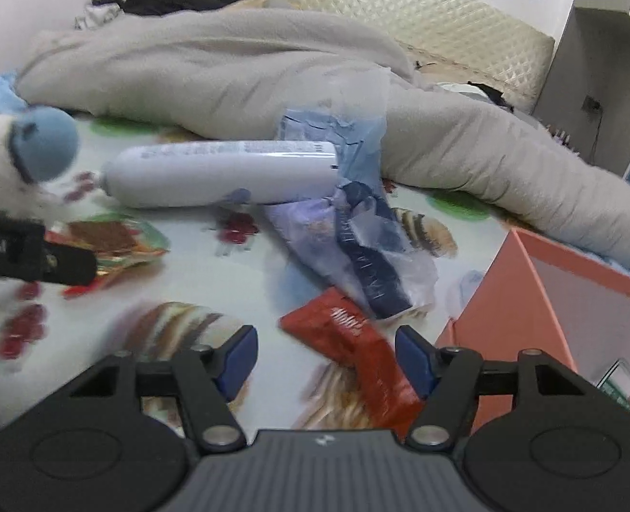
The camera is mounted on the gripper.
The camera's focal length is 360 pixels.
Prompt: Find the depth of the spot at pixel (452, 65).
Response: 143.3 centimetres

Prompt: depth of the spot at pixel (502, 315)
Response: 18.2 centimetres

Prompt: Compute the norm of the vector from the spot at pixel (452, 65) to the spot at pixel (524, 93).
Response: 40.9 centimetres

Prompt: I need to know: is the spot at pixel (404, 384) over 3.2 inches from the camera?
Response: yes

